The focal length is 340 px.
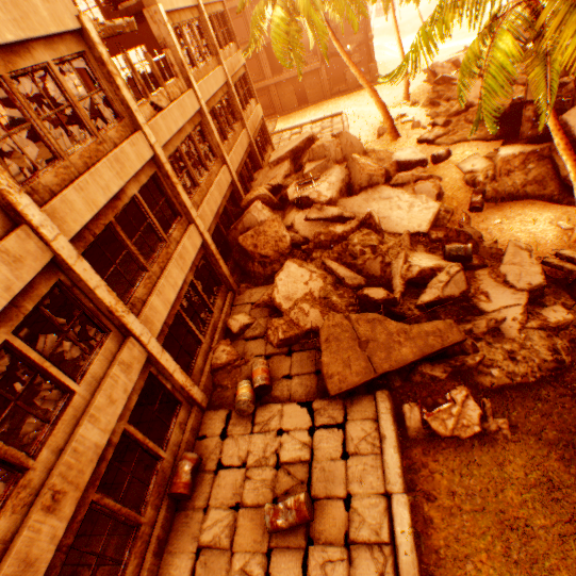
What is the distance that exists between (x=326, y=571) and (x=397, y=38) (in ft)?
101

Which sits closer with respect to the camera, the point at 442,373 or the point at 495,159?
the point at 442,373

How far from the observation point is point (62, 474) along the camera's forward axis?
5765mm

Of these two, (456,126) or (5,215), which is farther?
(456,126)

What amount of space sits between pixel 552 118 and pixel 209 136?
39.2 feet

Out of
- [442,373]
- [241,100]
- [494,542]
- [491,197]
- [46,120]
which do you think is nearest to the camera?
[494,542]

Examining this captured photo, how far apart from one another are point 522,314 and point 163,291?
32.4ft

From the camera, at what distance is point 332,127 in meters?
25.9

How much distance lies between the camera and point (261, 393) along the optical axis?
973 cm

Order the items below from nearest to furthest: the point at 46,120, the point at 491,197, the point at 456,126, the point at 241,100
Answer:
the point at 46,120 → the point at 491,197 → the point at 456,126 → the point at 241,100

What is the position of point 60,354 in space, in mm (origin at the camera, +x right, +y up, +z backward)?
(-5504, -1616, -8437)

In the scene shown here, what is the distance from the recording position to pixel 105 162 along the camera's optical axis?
27.2 feet

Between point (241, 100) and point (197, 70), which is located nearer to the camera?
point (197, 70)

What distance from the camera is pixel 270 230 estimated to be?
13352 mm

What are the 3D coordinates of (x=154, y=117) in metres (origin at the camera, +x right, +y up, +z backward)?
(-4.09, 5.24, -10.93)

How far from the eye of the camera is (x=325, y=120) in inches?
1089

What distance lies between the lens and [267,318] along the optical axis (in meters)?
12.0

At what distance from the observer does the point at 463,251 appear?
35.3ft

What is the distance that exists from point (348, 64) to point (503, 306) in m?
17.2

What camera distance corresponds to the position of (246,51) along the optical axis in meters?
21.2

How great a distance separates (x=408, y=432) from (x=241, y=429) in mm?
4341

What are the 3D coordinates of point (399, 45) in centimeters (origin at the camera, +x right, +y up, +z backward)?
(808, 1742, -2492)

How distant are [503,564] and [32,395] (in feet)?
32.1
